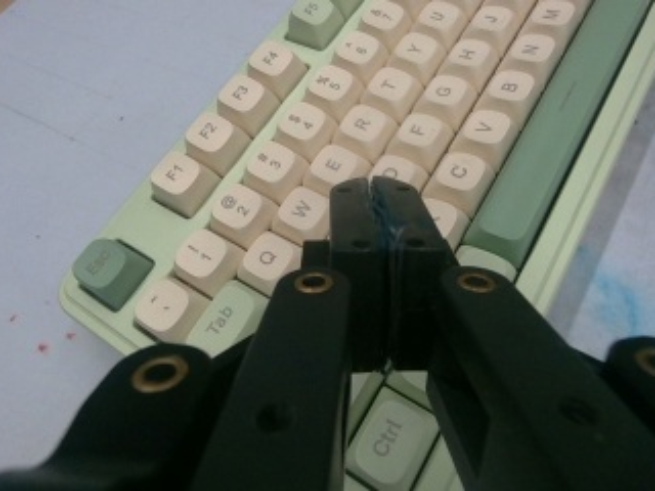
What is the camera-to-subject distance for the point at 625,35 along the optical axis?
14.7 cm

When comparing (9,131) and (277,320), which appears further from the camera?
(9,131)

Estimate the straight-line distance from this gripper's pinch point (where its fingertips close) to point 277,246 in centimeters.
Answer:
3.9

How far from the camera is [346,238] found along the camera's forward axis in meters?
0.089

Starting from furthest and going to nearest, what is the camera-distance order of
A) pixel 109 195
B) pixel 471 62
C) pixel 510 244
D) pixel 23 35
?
pixel 23 35 > pixel 109 195 > pixel 471 62 > pixel 510 244

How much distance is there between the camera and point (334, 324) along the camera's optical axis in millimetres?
68

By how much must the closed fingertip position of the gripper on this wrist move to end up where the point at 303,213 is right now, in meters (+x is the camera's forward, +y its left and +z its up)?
(0.033, 0.017, 0.005)

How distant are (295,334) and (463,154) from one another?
0.311 ft

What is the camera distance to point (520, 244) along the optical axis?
0.405 feet

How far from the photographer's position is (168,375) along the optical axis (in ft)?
0.211

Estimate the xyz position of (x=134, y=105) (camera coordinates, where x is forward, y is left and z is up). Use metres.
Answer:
(0.237, 0.101, 0.074)

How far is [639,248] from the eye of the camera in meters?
0.140

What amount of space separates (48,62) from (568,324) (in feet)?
1.028

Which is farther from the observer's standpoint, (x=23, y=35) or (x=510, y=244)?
(x=23, y=35)

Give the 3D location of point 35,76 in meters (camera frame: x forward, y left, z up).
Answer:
(0.271, 0.174, 0.101)

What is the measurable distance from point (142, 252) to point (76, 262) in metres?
0.019

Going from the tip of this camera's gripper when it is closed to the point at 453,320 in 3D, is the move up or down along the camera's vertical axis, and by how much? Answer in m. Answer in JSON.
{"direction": "down", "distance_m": 0.017}

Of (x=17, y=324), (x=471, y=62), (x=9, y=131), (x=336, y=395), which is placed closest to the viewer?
(x=336, y=395)

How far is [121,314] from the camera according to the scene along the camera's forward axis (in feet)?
0.469

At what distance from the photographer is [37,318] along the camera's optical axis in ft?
0.615

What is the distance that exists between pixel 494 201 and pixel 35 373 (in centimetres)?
17.9

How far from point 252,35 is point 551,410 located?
23.9 cm

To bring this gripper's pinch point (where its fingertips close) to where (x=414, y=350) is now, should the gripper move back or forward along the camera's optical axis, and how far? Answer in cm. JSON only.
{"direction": "back", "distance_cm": 1.9}

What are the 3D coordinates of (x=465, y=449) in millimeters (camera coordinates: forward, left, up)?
(70, -22, -33)

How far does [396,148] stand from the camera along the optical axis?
14.6 cm

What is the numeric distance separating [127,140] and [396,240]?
0.610ft

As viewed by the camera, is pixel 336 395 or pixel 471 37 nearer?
pixel 336 395
